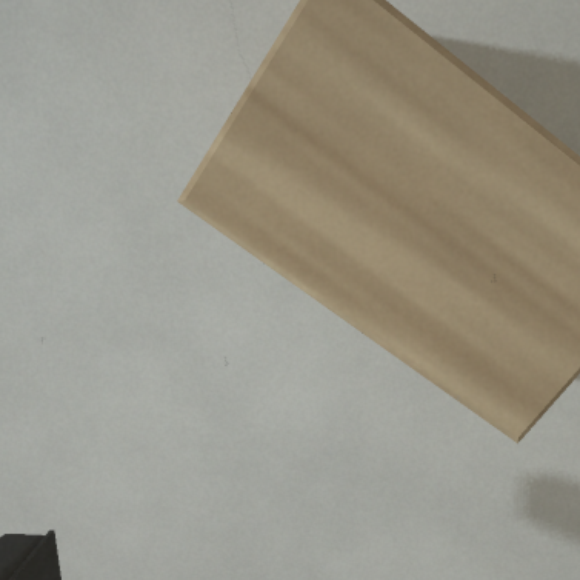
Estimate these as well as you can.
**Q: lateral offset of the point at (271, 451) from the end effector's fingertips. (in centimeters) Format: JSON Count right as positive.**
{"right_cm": -1.9}

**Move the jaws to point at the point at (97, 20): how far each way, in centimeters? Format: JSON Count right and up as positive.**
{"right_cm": -5.2, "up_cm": 8.3}

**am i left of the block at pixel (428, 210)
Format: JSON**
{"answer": true}

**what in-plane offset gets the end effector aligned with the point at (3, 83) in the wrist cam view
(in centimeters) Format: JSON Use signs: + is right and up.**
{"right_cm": -7.5, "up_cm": 7.1}

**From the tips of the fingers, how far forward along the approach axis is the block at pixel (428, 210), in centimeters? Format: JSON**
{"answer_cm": 2.0}

